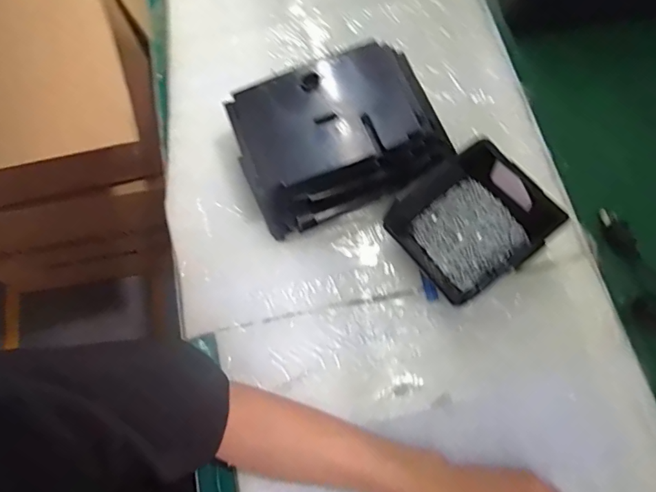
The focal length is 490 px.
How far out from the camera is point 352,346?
1.603ft

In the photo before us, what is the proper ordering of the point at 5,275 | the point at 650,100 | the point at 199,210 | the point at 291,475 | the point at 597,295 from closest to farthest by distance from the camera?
the point at 291,475 < the point at 597,295 < the point at 199,210 < the point at 650,100 < the point at 5,275

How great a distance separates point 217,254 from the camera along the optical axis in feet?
1.741

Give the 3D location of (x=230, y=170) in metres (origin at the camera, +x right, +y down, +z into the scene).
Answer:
(-0.112, -0.087, 0.563)

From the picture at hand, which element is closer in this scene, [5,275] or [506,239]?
[506,239]

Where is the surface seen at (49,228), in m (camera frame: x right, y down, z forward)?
(-0.569, -0.036, 0.990)

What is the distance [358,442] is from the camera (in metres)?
0.431

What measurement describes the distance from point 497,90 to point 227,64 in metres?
0.331

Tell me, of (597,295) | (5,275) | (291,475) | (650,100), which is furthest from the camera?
(5,275)

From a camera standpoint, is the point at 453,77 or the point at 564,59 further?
the point at 564,59

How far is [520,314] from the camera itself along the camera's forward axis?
0.477 meters

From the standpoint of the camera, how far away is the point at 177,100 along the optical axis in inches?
23.65

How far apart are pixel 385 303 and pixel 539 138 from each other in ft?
0.846

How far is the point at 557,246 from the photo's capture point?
0.505m

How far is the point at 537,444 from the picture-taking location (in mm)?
453

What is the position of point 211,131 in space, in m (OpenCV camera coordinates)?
(-0.139, -0.137, 0.582)

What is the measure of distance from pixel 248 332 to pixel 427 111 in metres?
0.296

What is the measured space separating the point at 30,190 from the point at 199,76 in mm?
456

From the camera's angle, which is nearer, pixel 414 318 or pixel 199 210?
pixel 414 318

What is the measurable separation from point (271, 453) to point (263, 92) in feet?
1.165

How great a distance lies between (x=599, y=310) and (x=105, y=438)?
442 mm

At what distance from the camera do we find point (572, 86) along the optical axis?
2.157ft

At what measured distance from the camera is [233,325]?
0.506m
